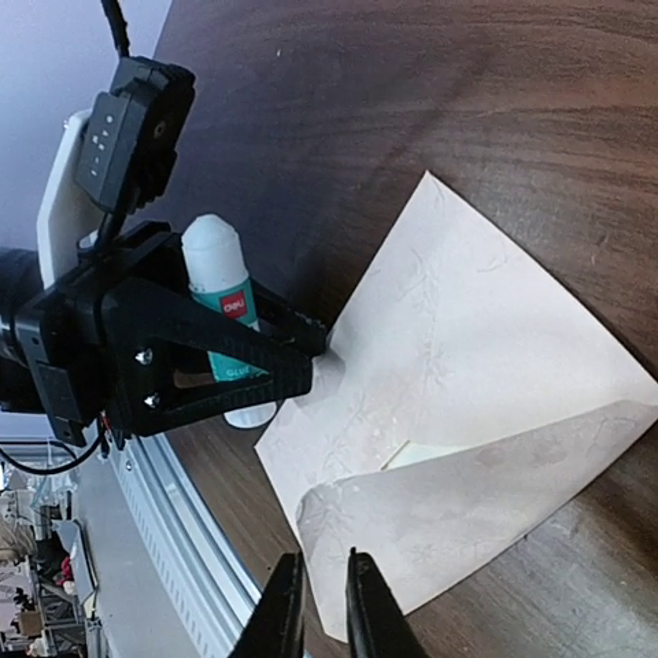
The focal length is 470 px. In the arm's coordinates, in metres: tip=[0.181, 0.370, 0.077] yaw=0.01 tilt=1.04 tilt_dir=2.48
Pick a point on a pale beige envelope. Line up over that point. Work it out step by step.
Pale beige envelope: pixel (470, 398)
Where the gripper would land: (490, 517)
Gap right in the picture ≈ -0.007 m
Gap up in the picture ≈ 0.038 m
Picture right, in the arm's axes = (cos(yaw), sin(yaw)) = (cos(0.01), sin(0.01)) = (1.000, 0.010)
Picture up, in the arm's axes = (-sin(yaw), cos(yaw)) = (-0.010, 1.000)
Move = gap right * picture right + gap up * picture up = -0.007 * (1.000, 0.010) + 0.038 * (-0.010, 1.000) = (-0.007, 0.038) m
Target = tip + move = (0.181, 0.370) + (-0.007, 0.038) = (0.174, 0.408) m
Length of the move = sqrt((-0.007)^2 + 0.038^2) = 0.039 m
Already lined up (within 0.02 m)? 0.039 >= 0.02, so no
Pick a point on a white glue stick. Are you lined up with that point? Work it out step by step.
White glue stick: pixel (211, 246)
Where the gripper would land: (490, 517)
Gap right in the picture ≈ -0.067 m
Gap up in the picture ≈ 0.093 m
Picture right, in the arm's axes = (cos(yaw), sin(yaw)) = (cos(0.01), sin(0.01)) = (1.000, 0.010)
Picture up, in the arm's axes = (-sin(yaw), cos(yaw)) = (-0.010, 1.000)
Move = gap right * picture right + gap up * picture up = -0.067 * (1.000, 0.010) + 0.093 * (-0.010, 1.000) = (-0.068, 0.092) m
Target = tip + move = (0.181, 0.370) + (-0.068, 0.092) = (0.113, 0.462) m
Length of the move = sqrt((-0.068)^2 + 0.092^2) = 0.114 m
Lined up (within 0.02 m)? 0.114 >= 0.02, so no
